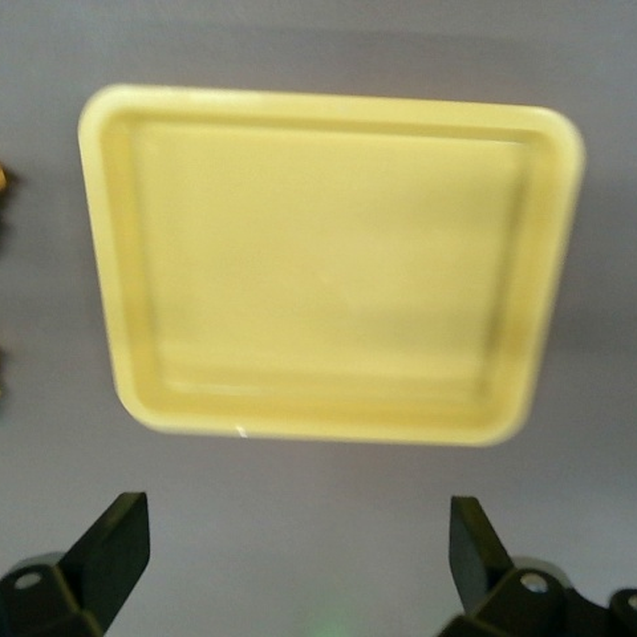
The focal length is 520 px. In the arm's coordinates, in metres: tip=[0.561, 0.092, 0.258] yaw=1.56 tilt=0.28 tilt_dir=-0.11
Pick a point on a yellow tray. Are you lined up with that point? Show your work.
Yellow tray: at (328, 266)
Where the gripper would land: (330, 271)
Gap right in the image ≈ -0.002 m
Gap up in the image ≈ 0.004 m
Image right, in the arm's axes = (cos(yaw), sin(yaw)) = (cos(1.56), sin(1.56)) = (0.011, 1.000)
Image up, in the arm's axes = (-sin(yaw), cos(yaw)) = (-1.000, 0.011)
Move = gap right · image right + gap up · image up = -0.002 · (0.011, 1.000) + 0.004 · (-1.000, 0.011) = (-0.004, -0.002) m
Goal = tip + move = (0.561, 0.092) + (-0.004, -0.002) = (0.557, 0.090) m
Length of the move = √((-0.004)² + (-0.002)²) = 0.004 m
Lined up (within 0.02 m)? 0.004 < 0.02, so yes
